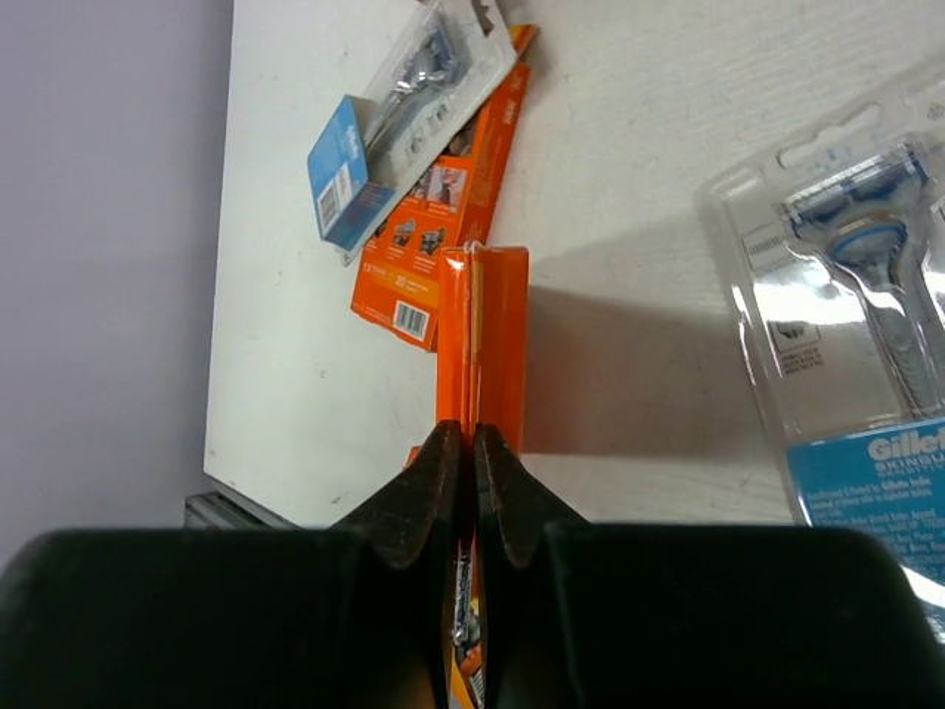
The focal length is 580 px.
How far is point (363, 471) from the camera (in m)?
0.44
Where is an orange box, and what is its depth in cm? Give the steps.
Position in the image: (448, 213)
Edges: (386, 326), (499, 86)
Apparent span = sqrt((499 - 386)**2 + (326 - 86)**2) = 265 px
True span ~ 16.0 cm
Depth = focal length * true span / apparent span = 580 * 16.0 / 265 = 35.0 cm
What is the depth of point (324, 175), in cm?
41.8
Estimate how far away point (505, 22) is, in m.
0.35
